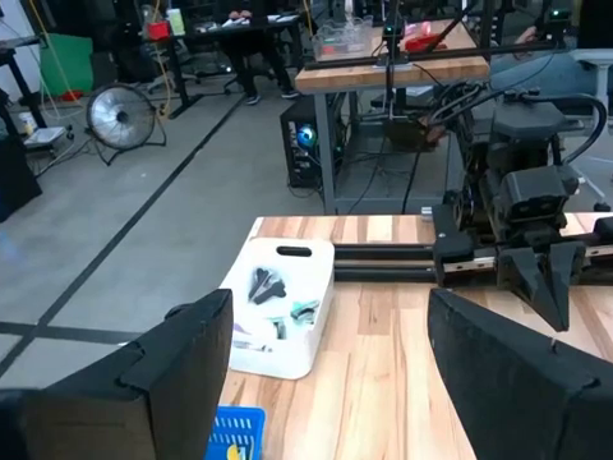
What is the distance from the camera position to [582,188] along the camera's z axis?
2205mm

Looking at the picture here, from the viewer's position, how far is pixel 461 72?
1587 mm

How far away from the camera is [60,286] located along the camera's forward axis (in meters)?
2.120

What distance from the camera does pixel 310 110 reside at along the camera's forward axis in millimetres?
2437

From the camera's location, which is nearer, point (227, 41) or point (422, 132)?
point (422, 132)

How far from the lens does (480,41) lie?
170.0cm

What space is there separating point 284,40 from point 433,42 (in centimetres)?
264.7

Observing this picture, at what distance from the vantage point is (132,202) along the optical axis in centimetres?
282.1

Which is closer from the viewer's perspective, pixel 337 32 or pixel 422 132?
pixel 337 32

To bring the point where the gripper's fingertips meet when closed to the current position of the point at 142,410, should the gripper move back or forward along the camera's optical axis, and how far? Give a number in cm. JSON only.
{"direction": "back", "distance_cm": 5.4}

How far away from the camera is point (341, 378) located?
0.507 m

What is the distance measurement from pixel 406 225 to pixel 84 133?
4196 mm

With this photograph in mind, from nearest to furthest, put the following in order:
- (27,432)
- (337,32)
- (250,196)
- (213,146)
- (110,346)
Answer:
(27,432)
(110,346)
(337,32)
(250,196)
(213,146)

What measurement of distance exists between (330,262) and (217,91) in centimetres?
470.4

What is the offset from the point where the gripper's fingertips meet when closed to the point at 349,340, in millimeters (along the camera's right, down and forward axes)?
(50, 128, 446)

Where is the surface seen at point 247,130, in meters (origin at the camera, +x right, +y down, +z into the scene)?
(-0.529, -0.878, 3.669)

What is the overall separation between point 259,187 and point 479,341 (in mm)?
2713

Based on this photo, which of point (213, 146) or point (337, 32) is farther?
point (213, 146)

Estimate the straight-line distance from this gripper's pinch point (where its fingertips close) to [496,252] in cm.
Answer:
35.7

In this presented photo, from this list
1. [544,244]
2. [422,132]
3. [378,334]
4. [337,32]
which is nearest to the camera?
[544,244]

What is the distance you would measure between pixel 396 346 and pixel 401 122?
2.101m

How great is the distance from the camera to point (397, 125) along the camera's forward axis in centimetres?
245.5

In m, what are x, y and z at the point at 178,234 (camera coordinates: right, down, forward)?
(-0.751, 0.026, 2.399)

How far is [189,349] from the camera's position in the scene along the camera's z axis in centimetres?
7.2

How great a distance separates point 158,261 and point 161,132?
206.6 cm

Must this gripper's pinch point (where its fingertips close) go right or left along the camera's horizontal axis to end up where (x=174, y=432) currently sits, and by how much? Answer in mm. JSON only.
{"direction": "left", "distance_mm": 29}

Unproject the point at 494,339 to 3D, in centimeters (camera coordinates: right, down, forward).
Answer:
(3.5, 2.0, 7.7)
